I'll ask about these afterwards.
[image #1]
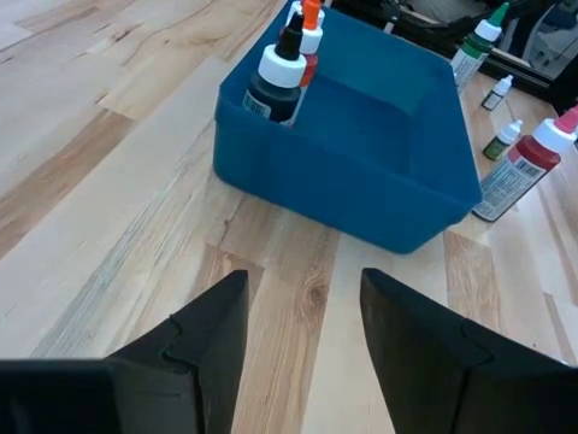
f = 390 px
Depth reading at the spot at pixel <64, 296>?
Approximately 196 millimeters.

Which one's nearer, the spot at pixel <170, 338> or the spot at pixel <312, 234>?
The spot at pixel <170, 338>.

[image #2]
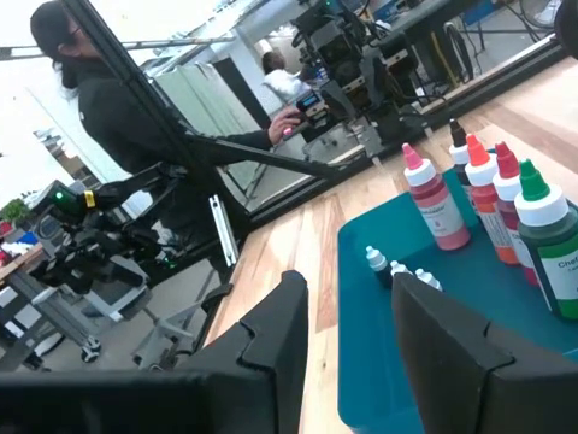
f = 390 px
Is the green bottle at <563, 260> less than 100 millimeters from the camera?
No.

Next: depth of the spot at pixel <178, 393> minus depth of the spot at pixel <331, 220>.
Approximately -609 millimeters.

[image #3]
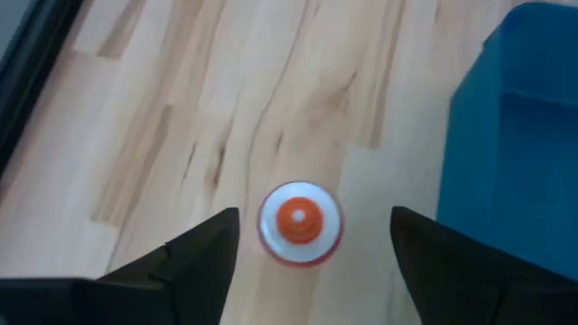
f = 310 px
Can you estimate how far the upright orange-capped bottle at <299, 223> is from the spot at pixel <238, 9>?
Approximately 205 millimeters.

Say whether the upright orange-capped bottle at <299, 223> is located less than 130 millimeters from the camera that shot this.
Yes.

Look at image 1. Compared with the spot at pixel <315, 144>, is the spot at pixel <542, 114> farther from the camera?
Yes.

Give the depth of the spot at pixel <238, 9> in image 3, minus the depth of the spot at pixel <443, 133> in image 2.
-436 millimeters.

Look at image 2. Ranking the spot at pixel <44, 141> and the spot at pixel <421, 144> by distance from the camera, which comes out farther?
The spot at pixel <44, 141>.

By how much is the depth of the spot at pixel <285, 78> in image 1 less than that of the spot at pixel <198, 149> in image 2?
546 millimeters.

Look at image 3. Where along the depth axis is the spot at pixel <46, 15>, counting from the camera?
Approximately 234 millimeters.

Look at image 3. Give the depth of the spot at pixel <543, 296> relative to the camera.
Approximately 48 millimeters.

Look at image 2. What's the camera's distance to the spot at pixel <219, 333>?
Approximately 549 millimeters.

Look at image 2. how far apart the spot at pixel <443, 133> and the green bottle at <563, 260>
Approximately 495 millimeters.

